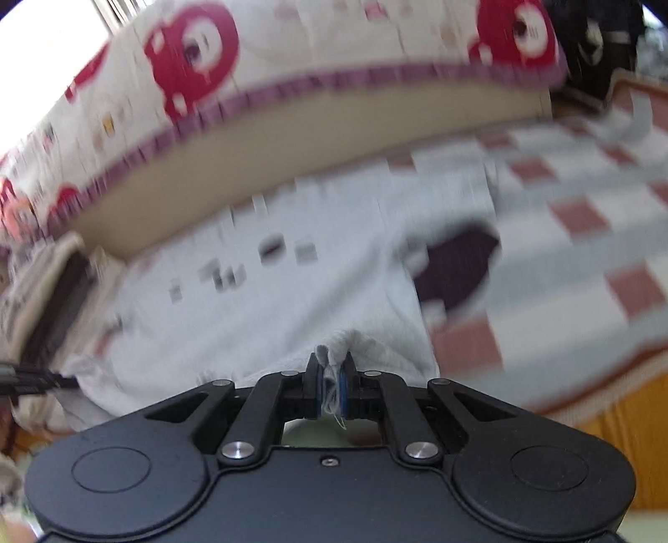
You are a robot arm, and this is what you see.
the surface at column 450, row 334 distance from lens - 0.249 m
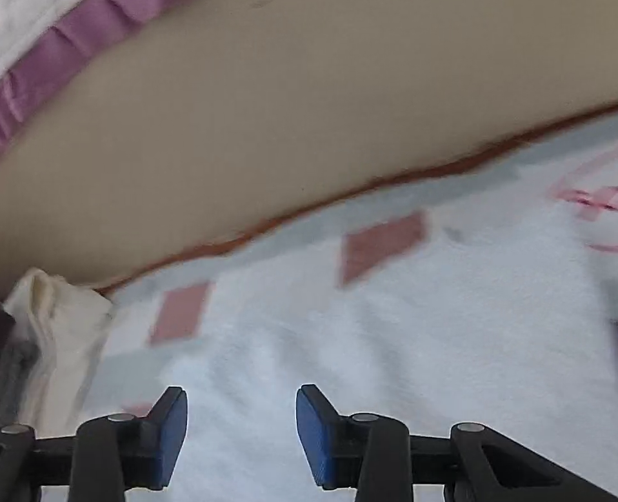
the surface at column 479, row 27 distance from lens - 0.267 m
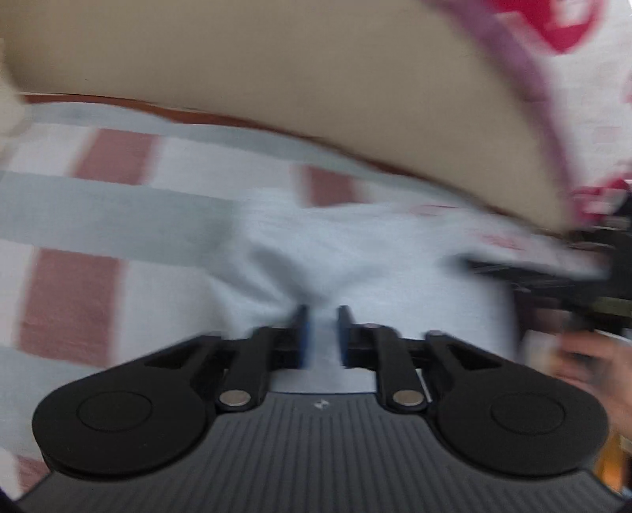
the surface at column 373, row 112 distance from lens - 0.308 m
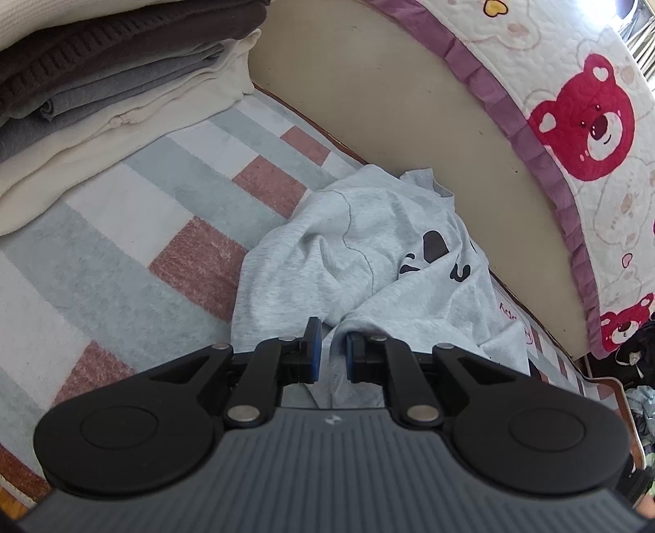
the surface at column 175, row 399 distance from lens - 0.063 m
